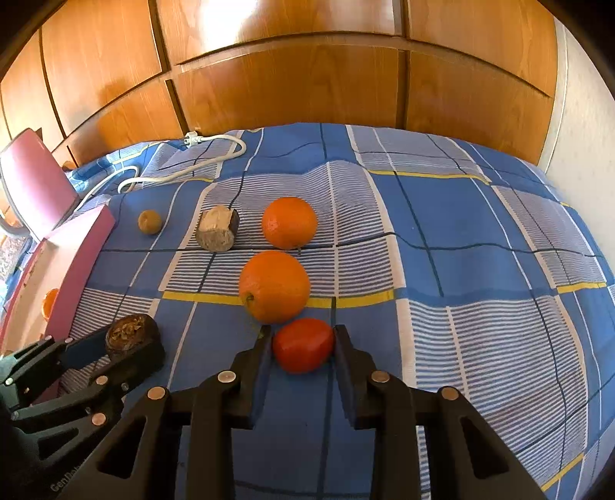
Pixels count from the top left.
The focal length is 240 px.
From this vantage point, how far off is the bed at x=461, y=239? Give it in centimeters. approx. 16.0 centimeters
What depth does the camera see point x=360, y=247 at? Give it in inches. approx. 6.3 inches
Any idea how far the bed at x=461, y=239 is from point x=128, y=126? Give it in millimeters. approx. 577 millimeters
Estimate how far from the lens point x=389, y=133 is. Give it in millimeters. approx. 294 millimeters
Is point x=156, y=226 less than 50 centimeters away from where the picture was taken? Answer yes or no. yes
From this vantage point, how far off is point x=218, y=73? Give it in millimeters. approx. 268 millimeters
